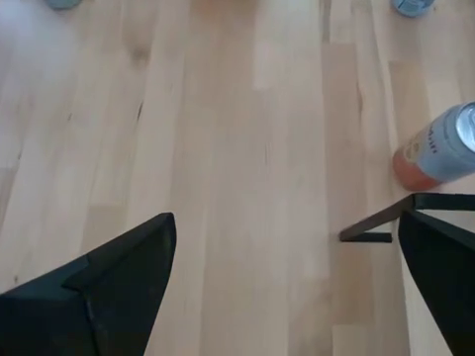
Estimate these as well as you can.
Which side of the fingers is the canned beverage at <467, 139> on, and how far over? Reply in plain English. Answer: Close to 17.5 cm right.
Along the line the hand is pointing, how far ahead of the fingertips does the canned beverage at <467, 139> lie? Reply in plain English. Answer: Still 18.1 cm.
